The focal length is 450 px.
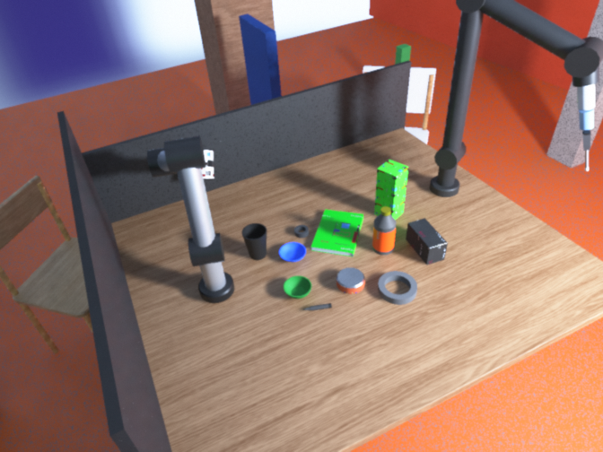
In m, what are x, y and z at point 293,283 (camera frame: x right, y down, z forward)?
(-0.025, 0.179, 1.399)

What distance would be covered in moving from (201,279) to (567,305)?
3.476 feet

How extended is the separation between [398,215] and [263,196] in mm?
520

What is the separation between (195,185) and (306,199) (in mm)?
640

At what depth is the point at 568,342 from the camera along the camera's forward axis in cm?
222.7

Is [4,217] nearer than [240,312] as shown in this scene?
No

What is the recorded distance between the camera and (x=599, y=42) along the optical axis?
1.231m

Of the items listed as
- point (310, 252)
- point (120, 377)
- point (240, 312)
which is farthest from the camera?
point (310, 252)

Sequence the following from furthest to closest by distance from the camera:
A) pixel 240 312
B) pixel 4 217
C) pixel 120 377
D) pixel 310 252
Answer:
1. pixel 4 217
2. pixel 310 252
3. pixel 240 312
4. pixel 120 377

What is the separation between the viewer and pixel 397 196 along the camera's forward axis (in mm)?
1556

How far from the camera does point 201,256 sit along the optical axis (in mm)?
1252

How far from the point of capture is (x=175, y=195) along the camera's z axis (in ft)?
5.764

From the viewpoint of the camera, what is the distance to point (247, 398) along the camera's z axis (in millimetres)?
1129

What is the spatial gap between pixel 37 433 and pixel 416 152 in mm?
2096

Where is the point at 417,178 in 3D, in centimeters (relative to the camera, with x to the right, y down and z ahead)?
(45.4, -18.8, 180.3)

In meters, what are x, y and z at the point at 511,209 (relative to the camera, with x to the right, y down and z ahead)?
(0.735, -0.058, 1.628)

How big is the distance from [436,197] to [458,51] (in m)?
0.525

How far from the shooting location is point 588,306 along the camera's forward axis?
129.7 cm

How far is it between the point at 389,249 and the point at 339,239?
0.170 m

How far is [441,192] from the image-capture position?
1.685 m

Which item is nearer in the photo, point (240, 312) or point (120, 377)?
point (120, 377)

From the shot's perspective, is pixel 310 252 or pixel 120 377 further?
pixel 310 252

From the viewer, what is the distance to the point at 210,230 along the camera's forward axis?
124.5cm
